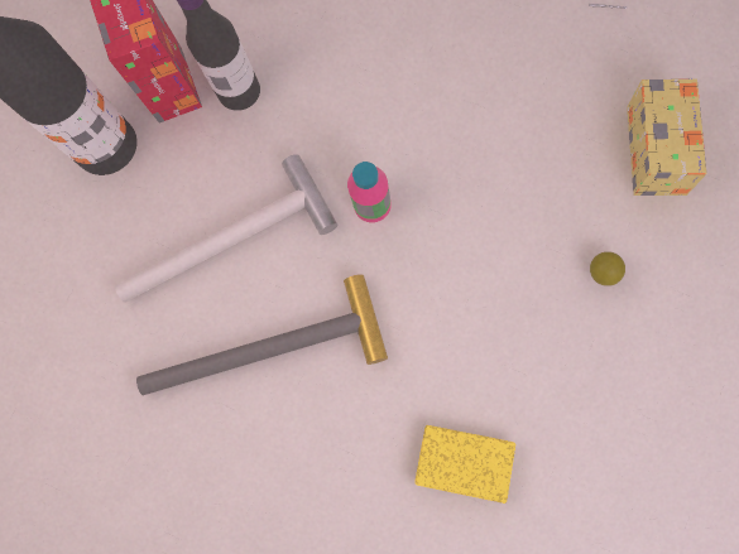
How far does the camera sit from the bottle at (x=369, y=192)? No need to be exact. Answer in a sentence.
The distance from the camera to the bottle at (x=369, y=192) is 36 inches.
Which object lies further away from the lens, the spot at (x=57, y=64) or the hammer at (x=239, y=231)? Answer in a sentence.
Of the spot at (x=57, y=64) and the hammer at (x=239, y=231), the more remote from the camera is the hammer at (x=239, y=231).
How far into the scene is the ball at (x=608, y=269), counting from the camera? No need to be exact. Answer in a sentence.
The distance between the lens and the ball at (x=608, y=269) is 36 inches.
